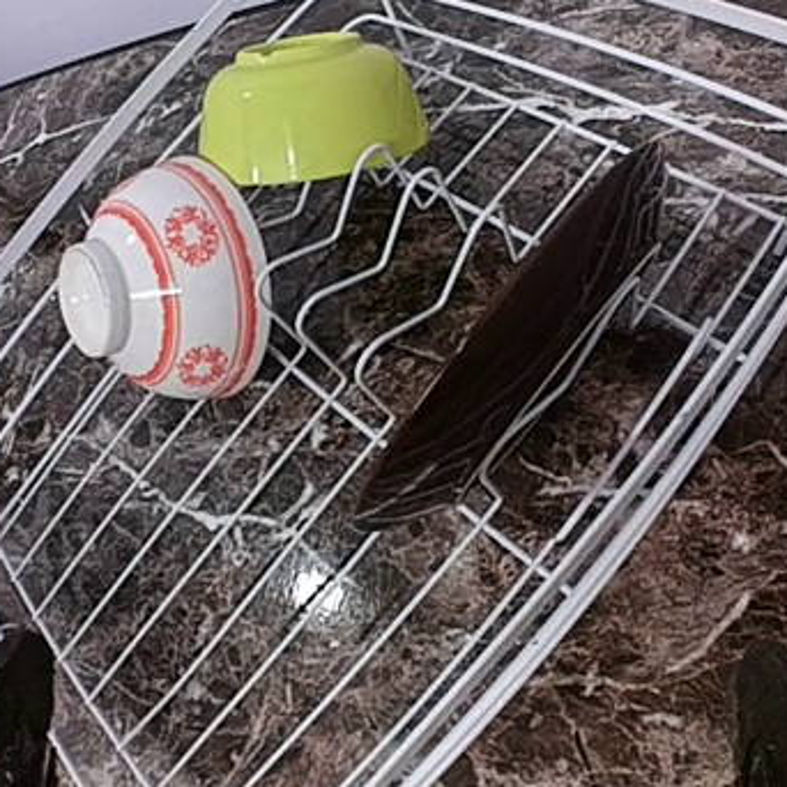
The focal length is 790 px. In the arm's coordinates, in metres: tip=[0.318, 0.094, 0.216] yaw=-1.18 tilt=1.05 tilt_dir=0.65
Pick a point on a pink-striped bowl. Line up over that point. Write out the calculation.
Pink-striped bowl: pixel (164, 298)
Where the gripper would land: (622, 707)
Offset right in the image ≈ -0.148 m
Offset up in the image ≈ 0.155 m
Image right, in the arm's axes = (cos(yaw), sin(yaw)) = (cos(-1.18), sin(-1.18)) = (0.381, -0.925)
Image up, in the arm's axes = (-sin(yaw), cos(yaw)) = (0.925, 0.381)
Move = offset right · image right + offset up · image up = -0.148 · (0.381, -0.925) + 0.155 · (0.925, 0.381) = (0.087, 0.196) m
Target = tip + move = (0.318, 0.094) + (0.087, 0.196) = (0.405, 0.290) m
Length of the move = √(0.087² + 0.196²) = 0.214 m
Lined up already (within 0.02 m)? 0.214 ≥ 0.02, so no
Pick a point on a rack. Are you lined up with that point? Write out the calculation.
Rack: pixel (277, 670)
Where the gripper would land: (622, 707)
Offset right in the image ≈ -0.149 m
Offset up in the image ≈ 0.021 m
Image right, in the arm's axes = (cos(yaw), sin(yaw)) = (cos(-1.18), sin(-1.18)) = (0.381, -0.925)
Image up, in the arm's axes = (-sin(yaw), cos(yaw)) = (0.925, 0.381)
Move = offset right · image right + offset up · image up = -0.149 · (0.381, -0.925) + 0.021 · (0.925, 0.381) = (-0.037, 0.146) m
Target = tip + move = (0.318, 0.094) + (-0.037, 0.146) = (0.281, 0.240) m
Length of the move = √((-0.037)² + 0.146²) = 0.151 m
Lined up (within 0.02 m)? 0.151 ≥ 0.02, so no
